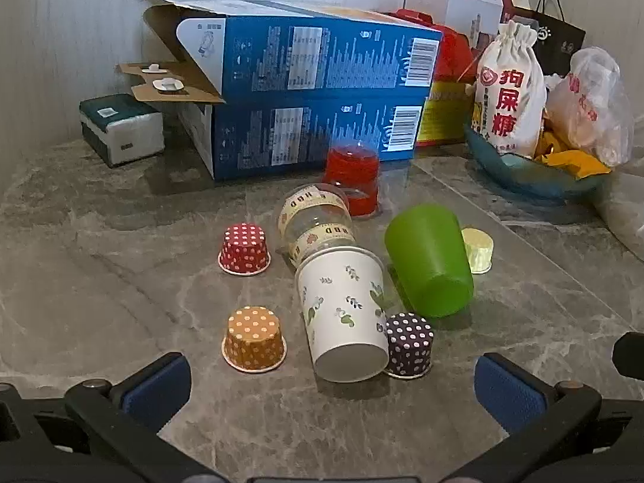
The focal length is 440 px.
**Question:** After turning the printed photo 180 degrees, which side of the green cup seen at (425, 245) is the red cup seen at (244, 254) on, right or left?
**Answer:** Right

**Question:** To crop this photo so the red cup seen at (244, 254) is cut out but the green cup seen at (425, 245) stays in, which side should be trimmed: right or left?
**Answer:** Left

